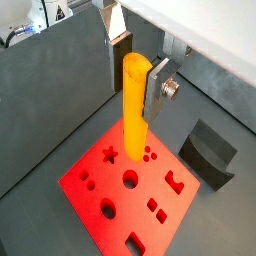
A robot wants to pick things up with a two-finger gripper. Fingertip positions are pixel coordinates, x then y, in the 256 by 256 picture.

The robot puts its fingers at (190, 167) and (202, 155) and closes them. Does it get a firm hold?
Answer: Yes

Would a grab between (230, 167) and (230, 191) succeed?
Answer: No

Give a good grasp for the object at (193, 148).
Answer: [[202, 178], [219, 166]]

